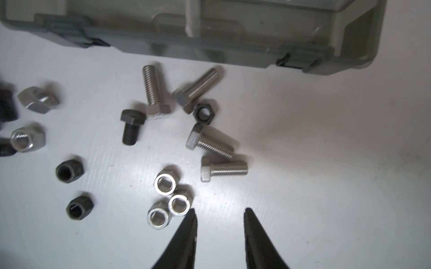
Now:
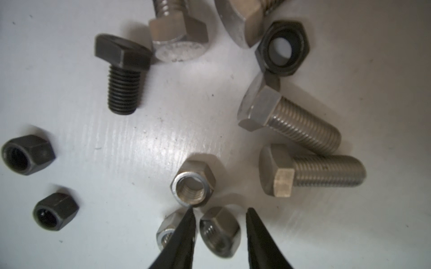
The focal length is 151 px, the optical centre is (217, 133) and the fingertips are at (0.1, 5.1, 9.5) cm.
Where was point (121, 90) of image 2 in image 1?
[130, 133]
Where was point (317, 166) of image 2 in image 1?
[224, 165]
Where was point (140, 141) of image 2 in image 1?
[137, 159]
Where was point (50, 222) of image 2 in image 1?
[77, 214]
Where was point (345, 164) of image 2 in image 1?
[238, 164]
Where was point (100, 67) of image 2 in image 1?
[119, 124]
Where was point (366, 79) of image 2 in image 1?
[246, 123]
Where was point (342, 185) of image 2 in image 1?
[237, 174]
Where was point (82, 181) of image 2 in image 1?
[99, 186]
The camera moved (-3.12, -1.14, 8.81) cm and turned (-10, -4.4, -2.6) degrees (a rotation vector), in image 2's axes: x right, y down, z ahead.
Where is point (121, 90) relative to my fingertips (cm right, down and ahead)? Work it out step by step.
Match in image 1: (130, 133)
Lens distortion: small
With the camera's turn undone = (130, 133) rotated by (10, 4.4, 2.6) degrees = (144, 103)
Parallax in x = 144 − 121 = 23 px
Pixels from centre = 144 − 217 = -73 px
Depth = (focal length × move right − pixels from centre × move ahead) ÷ parallax = (151 × (-3.12) − (-73) × 8.81) ÷ 23 = (-471.12 − (-643.13)) ÷ 23 = 172.01 ÷ 23 = 7.5 cm
Right of the camera = (x − centre x) × depth ÷ focal length = (121 − 217) × 7.5 ÷ 151 = -4.8 cm
Down from the camera = (y − centre y) × depth ÷ focal length = (90 − 133) × 7.5 ÷ 151 = -2.1 cm
From the fingertips = (right, down, depth) − fingertips = (-4.8, -2.1, 7.5) − (0.1, 5.1, 9.5) = (-4.9, -7.2, -2.0) cm
Between the fingers? no
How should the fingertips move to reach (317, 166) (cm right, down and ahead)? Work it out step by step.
Match in image 1: (224, 165)
Lens distortion: small
With the camera's turn undone = (224, 165) rotated by (10, 4.4, 2.6) degrees = (235, 139)
Parallax in x = 235 − 317 = -82 px
Pixels from centre = 235 − 217 = 18 px
Depth = (focal length × move right − pixels from centre × move ahead) ÷ parallax = (151 × (-3.12) − 18 × 8.81) ÷ (-82) = (-471.12 − 158.58) ÷ (-82) = -629.7 ÷ (-82) = 7.7 cm
Right of the camera = (x − centre x) × depth ÷ focal length = (317 − 217) × 7.7 ÷ 151 = 5.1 cm
Down from the camera = (y − centre y) × depth ÷ focal length = (166 − 133) × 7.7 ÷ 151 = 1.7 cm
From the fingertips = (right, down, depth) − fingertips = (5.1, 1.7, 7.7) − (0.1, 5.1, 9.5) = (5.0, -3.4, -1.8) cm
Between the fingers? no
